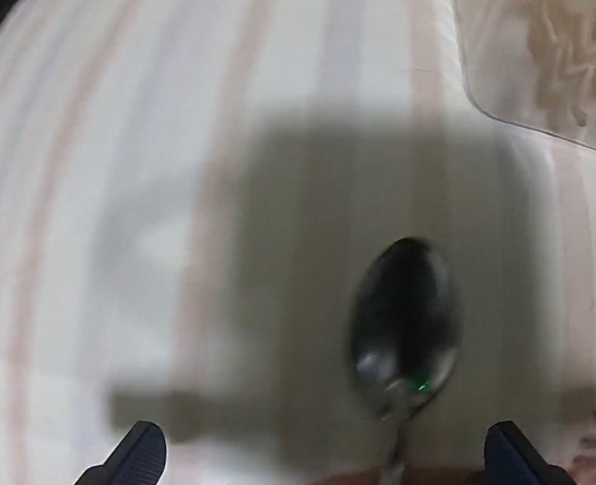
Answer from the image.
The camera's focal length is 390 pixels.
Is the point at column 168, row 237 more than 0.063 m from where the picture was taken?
yes

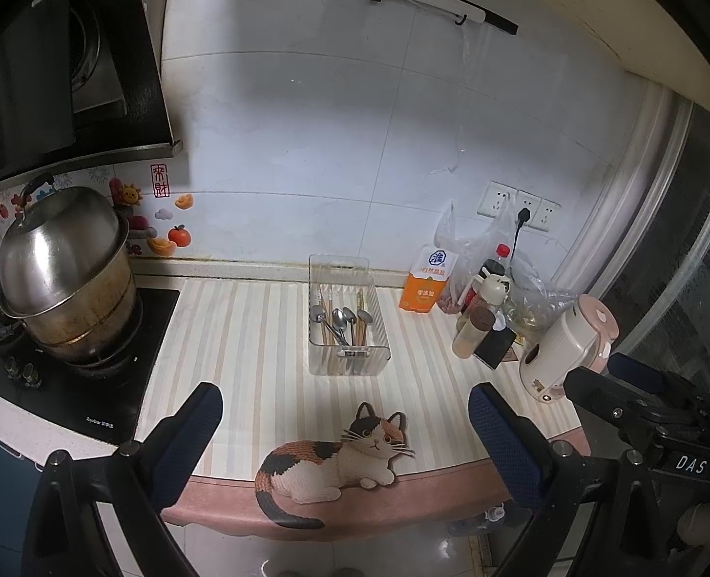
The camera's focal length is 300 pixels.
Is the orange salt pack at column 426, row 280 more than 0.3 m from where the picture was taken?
yes

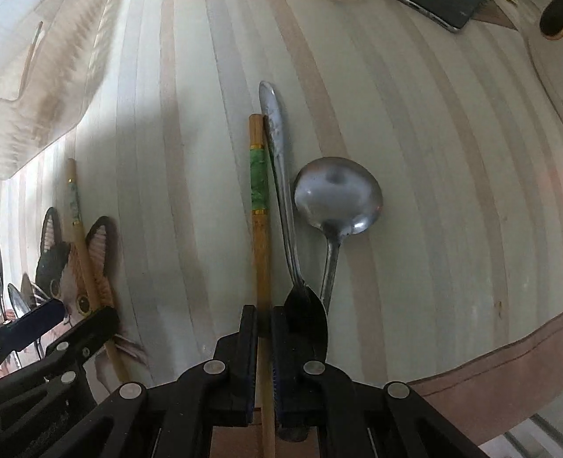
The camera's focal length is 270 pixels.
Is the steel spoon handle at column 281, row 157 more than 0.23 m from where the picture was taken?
no

